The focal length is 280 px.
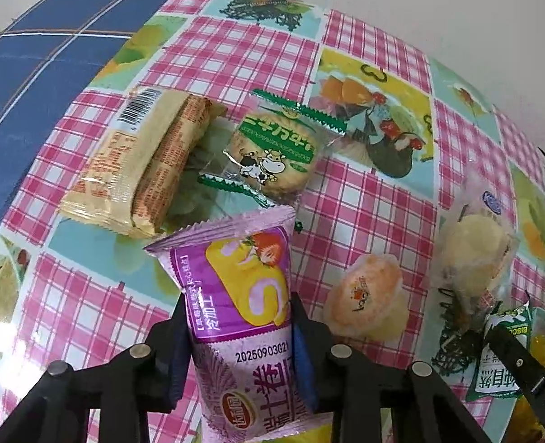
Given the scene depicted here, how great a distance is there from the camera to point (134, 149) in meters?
0.12

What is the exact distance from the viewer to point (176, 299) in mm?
134

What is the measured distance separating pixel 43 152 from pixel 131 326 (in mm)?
141

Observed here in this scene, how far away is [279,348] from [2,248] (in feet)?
0.60

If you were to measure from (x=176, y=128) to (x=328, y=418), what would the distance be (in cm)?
15.6

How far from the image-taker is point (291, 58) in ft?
0.67

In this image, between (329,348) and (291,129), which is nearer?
(329,348)

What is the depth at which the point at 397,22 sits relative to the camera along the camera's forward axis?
24.0 cm

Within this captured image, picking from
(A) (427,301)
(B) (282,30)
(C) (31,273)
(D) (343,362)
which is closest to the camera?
(D) (343,362)

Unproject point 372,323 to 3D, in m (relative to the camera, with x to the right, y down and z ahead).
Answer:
(0.049, 0.047, 0.120)

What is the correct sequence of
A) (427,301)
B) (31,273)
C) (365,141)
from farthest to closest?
(365,141), (427,301), (31,273)

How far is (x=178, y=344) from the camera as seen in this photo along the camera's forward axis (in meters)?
0.08

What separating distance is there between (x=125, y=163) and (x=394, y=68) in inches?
10.00

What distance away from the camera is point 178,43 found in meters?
0.20

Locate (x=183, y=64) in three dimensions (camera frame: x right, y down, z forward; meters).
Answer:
(-0.066, -0.125, 0.186)

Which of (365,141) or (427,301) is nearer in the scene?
(427,301)

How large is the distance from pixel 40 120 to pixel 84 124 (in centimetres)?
5.0

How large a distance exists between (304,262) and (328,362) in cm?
8.3

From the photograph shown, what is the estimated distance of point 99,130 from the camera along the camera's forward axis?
0.16 meters

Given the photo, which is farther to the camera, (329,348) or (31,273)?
(31,273)

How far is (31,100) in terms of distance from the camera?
0.16 m

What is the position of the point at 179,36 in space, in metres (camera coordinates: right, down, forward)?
(-0.077, -0.167, 0.198)

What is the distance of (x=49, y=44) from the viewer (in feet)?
0.60
